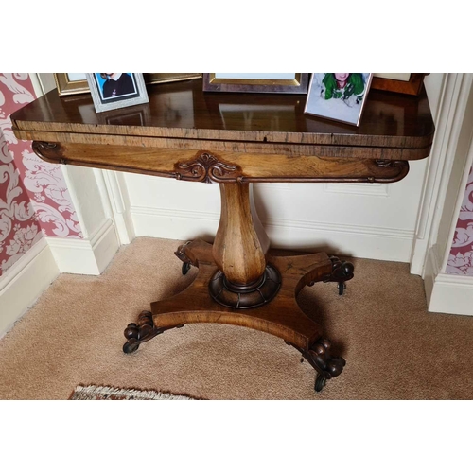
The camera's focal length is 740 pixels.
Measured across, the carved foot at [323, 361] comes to 0.3 ft.
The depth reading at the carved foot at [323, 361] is 6.0 ft.
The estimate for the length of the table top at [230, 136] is 2.9 ft.
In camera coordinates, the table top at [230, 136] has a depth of 5.1 ft.
